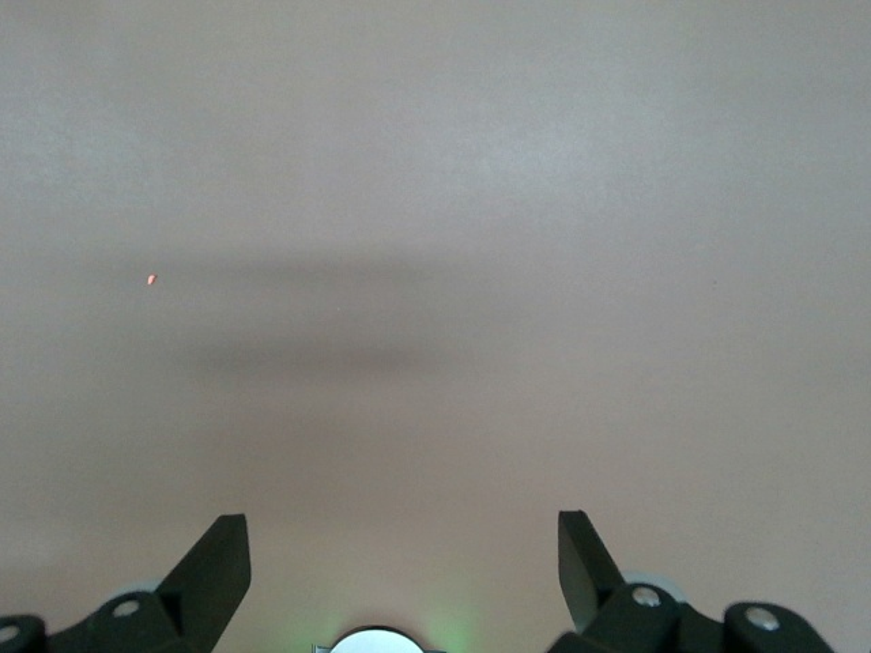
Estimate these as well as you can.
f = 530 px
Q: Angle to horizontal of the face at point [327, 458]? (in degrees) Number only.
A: 0
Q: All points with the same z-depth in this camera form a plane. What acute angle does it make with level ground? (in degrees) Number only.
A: 14
